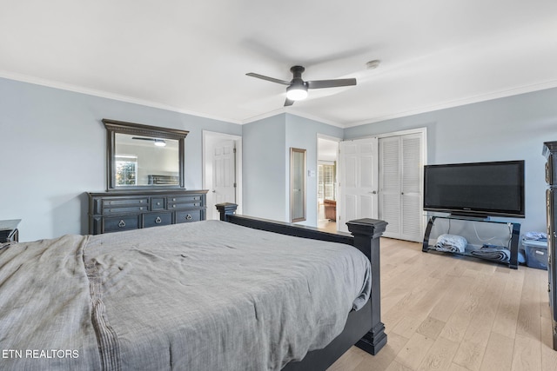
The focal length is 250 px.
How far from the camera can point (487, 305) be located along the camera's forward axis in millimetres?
2295

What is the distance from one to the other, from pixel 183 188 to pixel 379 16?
3.69m

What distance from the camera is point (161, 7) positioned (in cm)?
190

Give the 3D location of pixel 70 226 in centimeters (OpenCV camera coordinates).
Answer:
(-281, 55, 337)

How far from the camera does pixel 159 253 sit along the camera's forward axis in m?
1.52

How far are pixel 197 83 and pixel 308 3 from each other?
1.98 metres

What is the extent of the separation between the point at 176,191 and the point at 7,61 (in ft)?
7.61

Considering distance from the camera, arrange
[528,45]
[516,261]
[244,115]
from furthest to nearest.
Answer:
[244,115] → [516,261] → [528,45]

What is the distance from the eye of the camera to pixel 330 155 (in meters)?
9.21

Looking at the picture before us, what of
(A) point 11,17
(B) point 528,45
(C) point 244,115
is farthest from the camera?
(C) point 244,115

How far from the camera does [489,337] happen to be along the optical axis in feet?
6.02

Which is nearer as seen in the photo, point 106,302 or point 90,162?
point 106,302

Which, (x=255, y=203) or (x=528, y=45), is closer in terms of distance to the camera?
(x=528, y=45)

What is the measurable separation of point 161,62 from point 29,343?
2833 mm

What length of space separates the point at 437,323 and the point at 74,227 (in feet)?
14.2

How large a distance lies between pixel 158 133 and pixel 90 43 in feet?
5.86

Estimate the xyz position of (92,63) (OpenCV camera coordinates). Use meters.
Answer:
(-2.05, -1.35, 2.76)

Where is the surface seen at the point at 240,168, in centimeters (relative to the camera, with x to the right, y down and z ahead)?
(-80, -35, 529)

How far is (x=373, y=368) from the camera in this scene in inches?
61.6

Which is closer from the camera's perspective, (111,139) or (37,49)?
(37,49)

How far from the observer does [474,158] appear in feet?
13.0

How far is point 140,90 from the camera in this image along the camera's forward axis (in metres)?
3.56

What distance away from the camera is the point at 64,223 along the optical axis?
3.34 m
